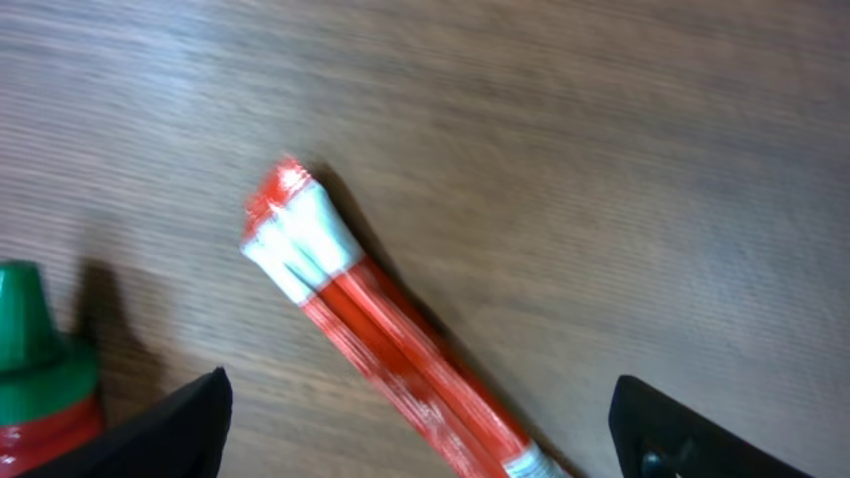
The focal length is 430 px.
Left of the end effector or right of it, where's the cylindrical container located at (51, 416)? Left, I think.
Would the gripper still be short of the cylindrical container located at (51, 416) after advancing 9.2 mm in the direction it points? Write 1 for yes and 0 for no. 1
